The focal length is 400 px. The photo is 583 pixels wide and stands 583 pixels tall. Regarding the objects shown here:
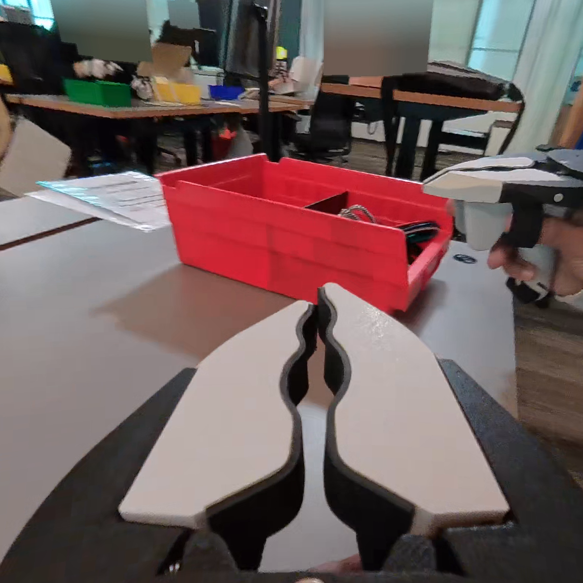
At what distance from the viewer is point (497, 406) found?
7.9 centimetres

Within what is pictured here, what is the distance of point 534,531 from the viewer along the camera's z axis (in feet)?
0.184

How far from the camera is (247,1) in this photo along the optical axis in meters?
1.130

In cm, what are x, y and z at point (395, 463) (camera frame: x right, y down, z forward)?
(1.9, 3.1, 6.8)

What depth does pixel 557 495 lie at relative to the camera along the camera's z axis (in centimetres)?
6.1

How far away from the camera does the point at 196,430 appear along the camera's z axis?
78mm

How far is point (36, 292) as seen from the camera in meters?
0.425

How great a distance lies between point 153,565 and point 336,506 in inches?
1.32

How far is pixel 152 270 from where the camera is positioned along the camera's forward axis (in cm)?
48.8

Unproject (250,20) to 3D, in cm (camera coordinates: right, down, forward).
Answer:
(-10.3, -70.9, 116.9)

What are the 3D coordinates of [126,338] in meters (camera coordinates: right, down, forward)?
(-0.143, 0.045, 0.360)

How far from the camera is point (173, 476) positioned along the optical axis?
0.225ft

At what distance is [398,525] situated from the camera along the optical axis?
6.1 cm
